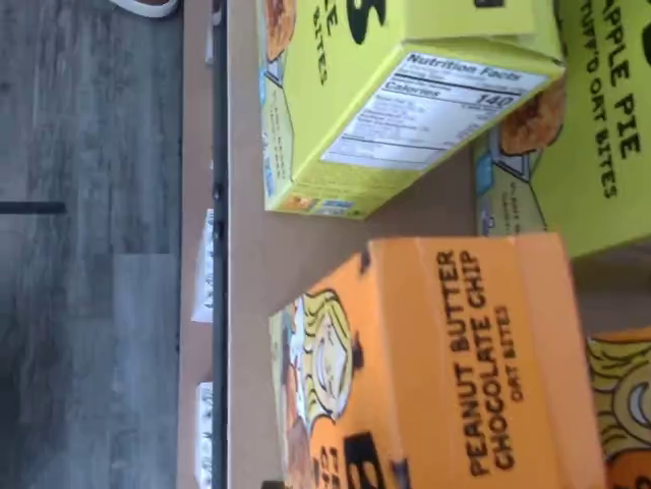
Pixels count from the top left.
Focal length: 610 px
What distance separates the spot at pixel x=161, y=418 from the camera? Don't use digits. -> Ninety-two centimetres.
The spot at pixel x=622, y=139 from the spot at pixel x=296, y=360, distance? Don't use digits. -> Fourteen centimetres.
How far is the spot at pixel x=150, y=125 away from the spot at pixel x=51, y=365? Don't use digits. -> Forty-one centimetres.
